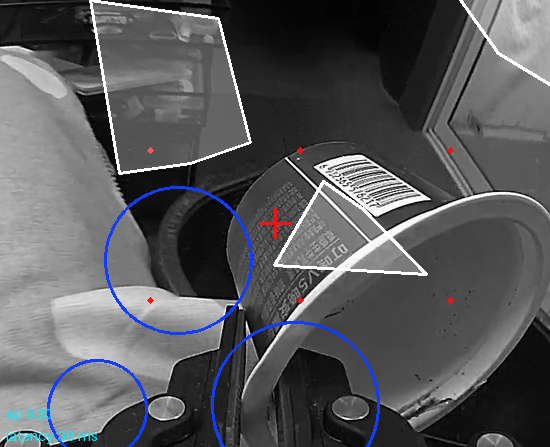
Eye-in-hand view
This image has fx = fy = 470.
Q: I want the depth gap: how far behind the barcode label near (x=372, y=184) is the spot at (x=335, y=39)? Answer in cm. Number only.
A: 211.3
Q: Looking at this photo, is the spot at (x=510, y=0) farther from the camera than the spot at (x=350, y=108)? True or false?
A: False
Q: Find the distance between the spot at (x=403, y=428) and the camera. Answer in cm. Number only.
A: 7.4
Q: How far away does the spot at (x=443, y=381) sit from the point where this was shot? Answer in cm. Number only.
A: 14.0
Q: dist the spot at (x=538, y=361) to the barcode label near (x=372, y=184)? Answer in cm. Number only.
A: 28.6
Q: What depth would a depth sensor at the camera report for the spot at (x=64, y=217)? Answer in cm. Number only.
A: 21.3
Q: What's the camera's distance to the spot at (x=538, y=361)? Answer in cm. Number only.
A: 29.8
